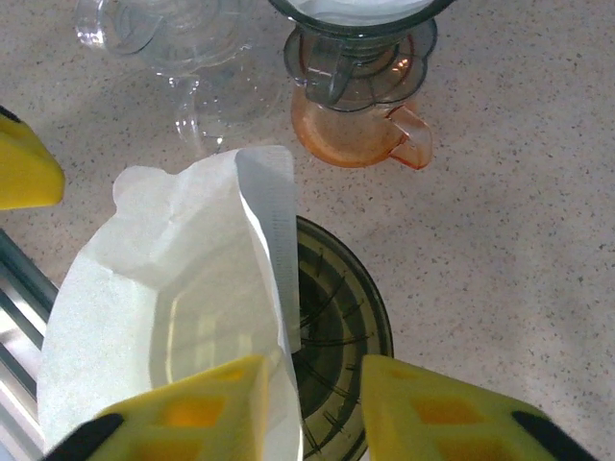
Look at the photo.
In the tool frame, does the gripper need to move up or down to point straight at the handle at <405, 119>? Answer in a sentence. For pointing at the handle at <405, 119>, the required vertical shift in gripper coordinates is up.
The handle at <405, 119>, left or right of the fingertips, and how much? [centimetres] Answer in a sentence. The left-right offset of the handle at <405, 119> with respect to the end effector is 6.2 centimetres right.
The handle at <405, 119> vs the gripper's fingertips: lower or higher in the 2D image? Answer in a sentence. In the 2D image, the handle at <405, 119> appears higher than the gripper's fingertips.
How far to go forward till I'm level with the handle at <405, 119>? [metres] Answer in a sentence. Measured along the approach axis, the fingertips are short of the handle at <405, 119> by 0.189 metres.
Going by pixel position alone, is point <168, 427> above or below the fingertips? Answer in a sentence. Point <168, 427> appears below the fingertips in the photo.
